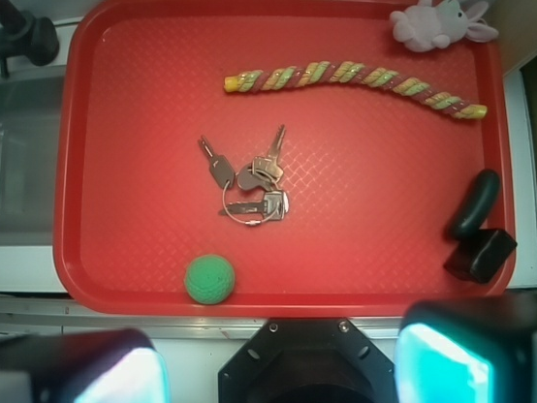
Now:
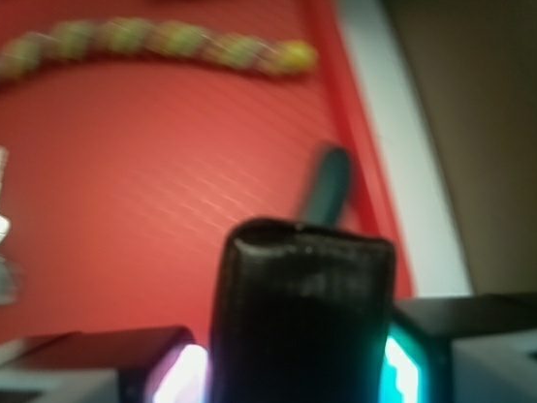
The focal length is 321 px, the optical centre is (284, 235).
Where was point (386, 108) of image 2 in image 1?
[517, 152]
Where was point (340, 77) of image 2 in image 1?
[498, 129]
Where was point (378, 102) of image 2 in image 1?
[513, 146]
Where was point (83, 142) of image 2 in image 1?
[338, 136]
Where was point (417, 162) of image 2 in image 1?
[529, 189]
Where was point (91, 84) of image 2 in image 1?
[346, 100]
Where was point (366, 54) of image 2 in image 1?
[512, 114]
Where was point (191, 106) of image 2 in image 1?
[404, 127]
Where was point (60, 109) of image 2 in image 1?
[326, 112]
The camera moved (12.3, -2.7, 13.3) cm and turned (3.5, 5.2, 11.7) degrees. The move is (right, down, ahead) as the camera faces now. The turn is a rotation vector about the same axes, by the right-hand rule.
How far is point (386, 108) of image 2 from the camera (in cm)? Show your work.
Match in image 1: (517, 152)
Lens distortion: too large to triangulate
Estimated depth ≈ 20.4 cm
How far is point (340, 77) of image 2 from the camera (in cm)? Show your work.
Match in image 1: (498, 129)
Lens distortion: too large to triangulate
Estimated depth ≈ 18.7 cm
